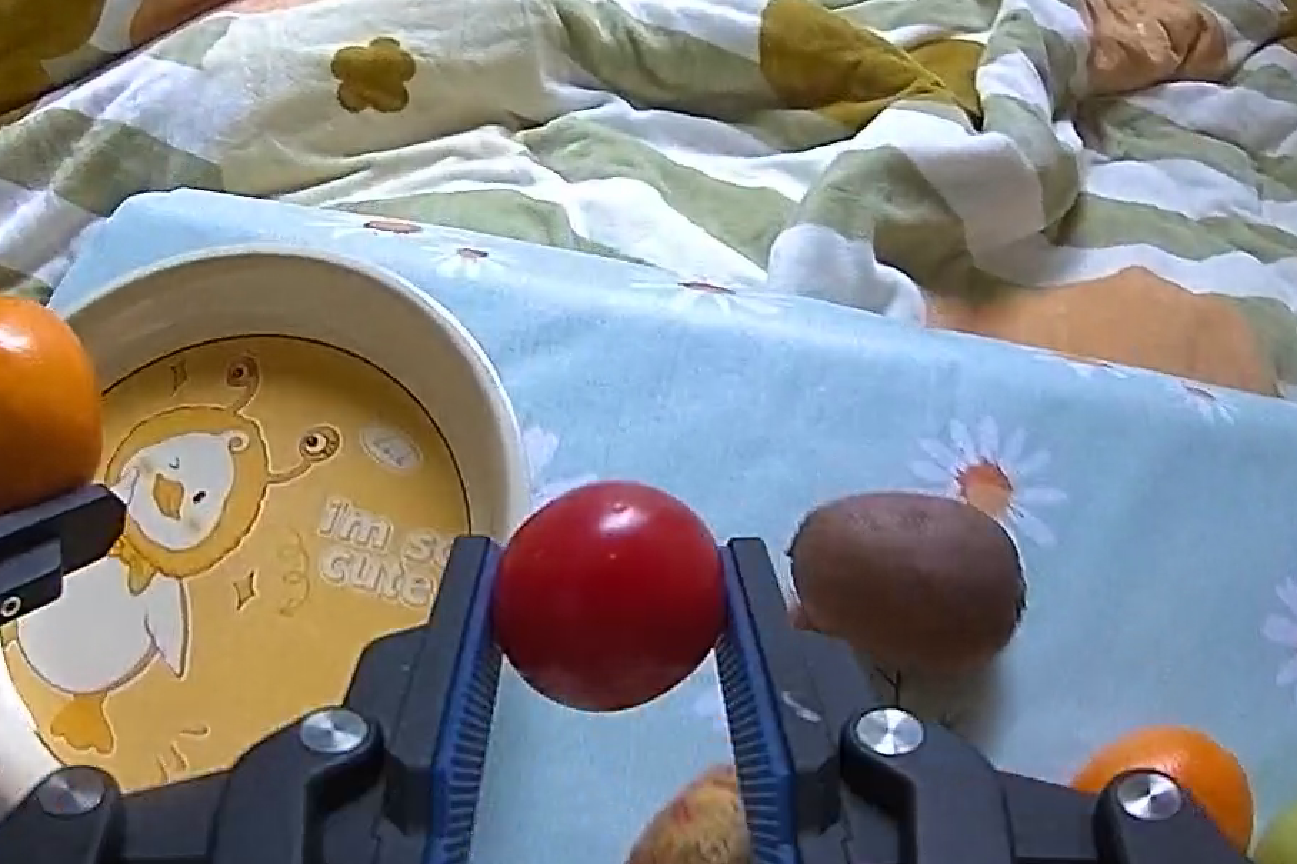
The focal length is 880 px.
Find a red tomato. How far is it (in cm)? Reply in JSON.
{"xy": [610, 586], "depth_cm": 10.6}
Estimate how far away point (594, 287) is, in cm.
31.2
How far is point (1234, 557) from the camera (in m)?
0.235
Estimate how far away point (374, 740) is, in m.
0.078
